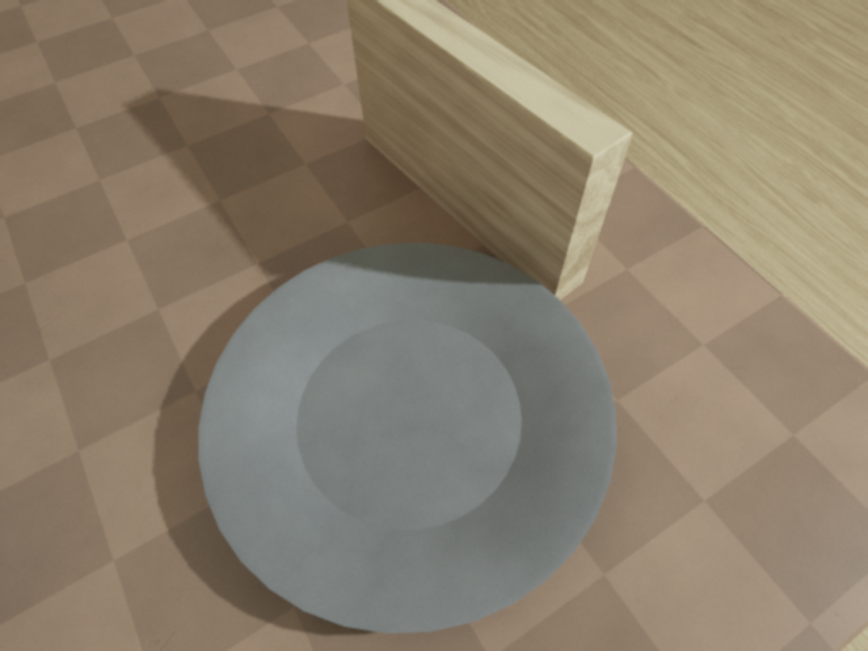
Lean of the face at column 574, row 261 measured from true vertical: 0°
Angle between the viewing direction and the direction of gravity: 32°
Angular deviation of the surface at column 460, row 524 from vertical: 68°
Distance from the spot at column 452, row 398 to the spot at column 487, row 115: 13.1 cm
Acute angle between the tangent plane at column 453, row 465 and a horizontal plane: 0°
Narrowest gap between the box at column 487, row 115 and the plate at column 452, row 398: 0.5 cm
